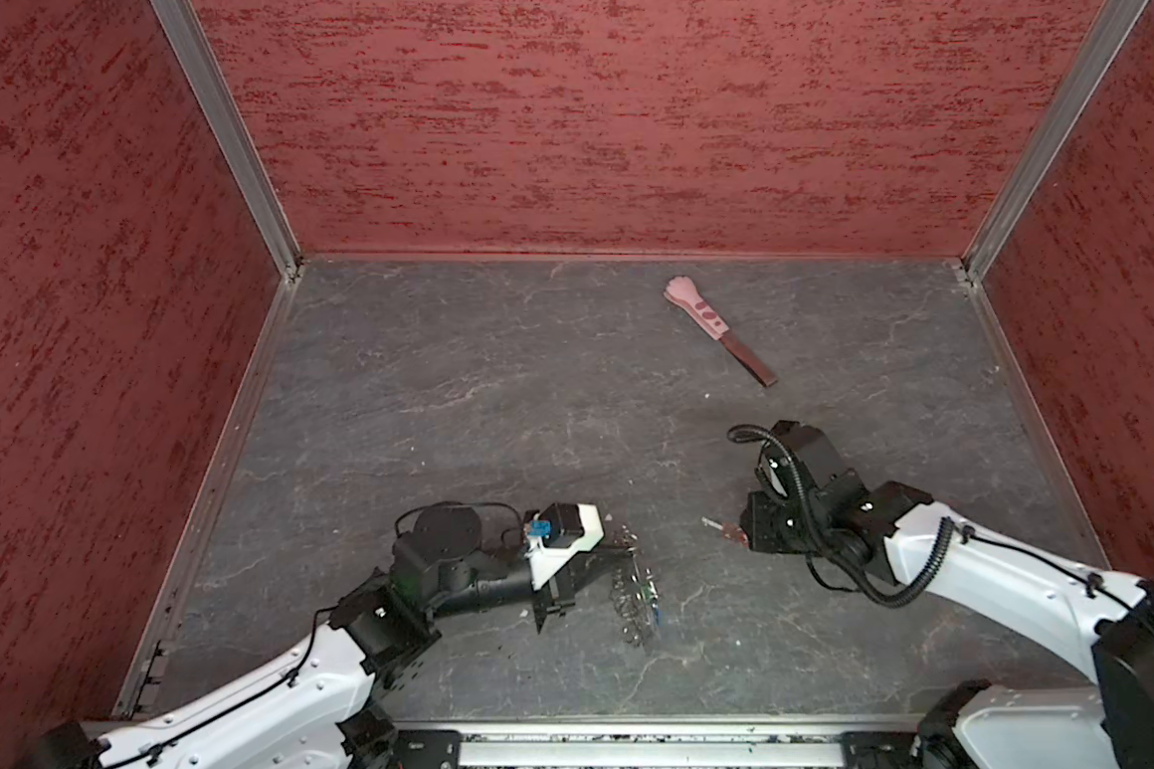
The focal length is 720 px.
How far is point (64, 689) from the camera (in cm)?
75.3
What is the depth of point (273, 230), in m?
1.20
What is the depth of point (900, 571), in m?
0.61
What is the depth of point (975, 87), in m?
1.02
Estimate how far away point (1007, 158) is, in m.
1.12
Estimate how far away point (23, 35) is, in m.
0.70
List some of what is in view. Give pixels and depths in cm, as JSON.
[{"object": "pink handled knife", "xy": [680, 290], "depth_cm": 115.3}]
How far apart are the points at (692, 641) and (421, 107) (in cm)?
80.3
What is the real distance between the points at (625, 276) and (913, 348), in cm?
47.4
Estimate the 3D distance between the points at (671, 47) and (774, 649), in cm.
77.0
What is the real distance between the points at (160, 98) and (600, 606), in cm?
85.0
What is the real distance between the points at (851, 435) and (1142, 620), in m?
0.55
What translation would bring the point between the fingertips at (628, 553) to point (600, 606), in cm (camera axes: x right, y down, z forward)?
-2.8, 10.9, 14.4
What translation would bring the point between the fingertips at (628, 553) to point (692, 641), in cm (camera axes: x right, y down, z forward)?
8.0, 13.9, 11.8
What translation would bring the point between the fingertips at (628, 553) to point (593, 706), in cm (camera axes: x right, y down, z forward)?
-3.6, 19.4, 7.8
